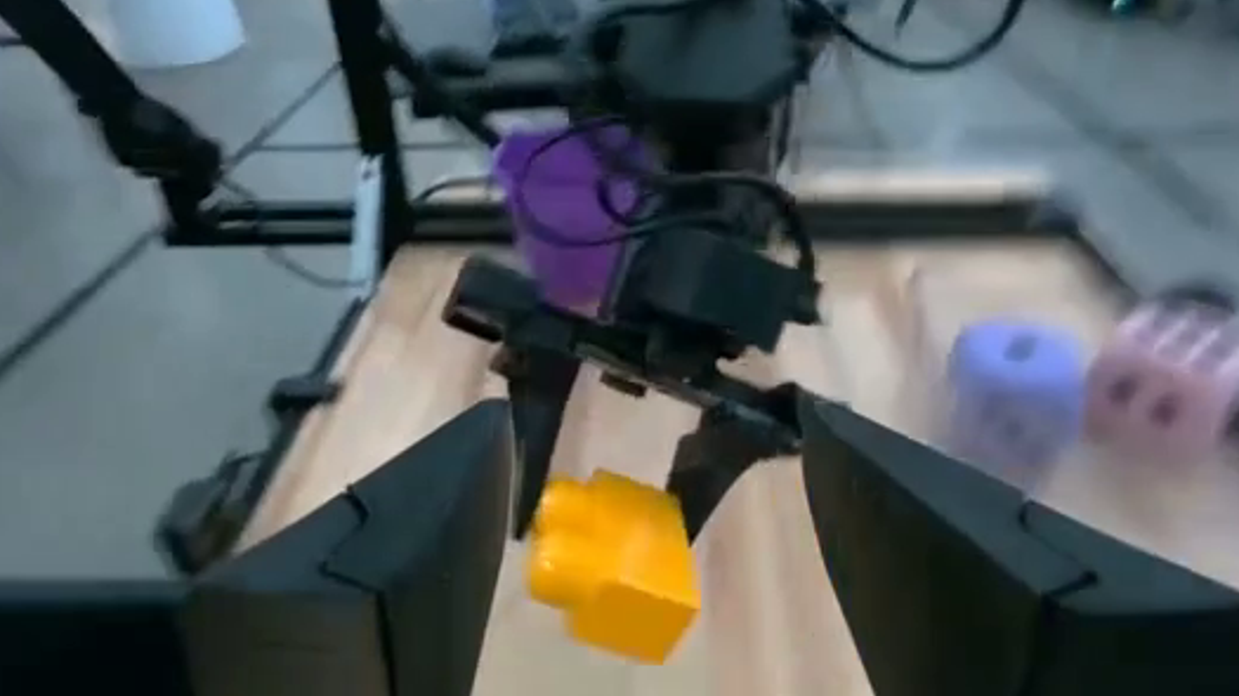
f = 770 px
What does the held block measure across?
Answer: 2.5 in
How far does the held block lie from the point of view of this shot?
Answer: 10.6 in
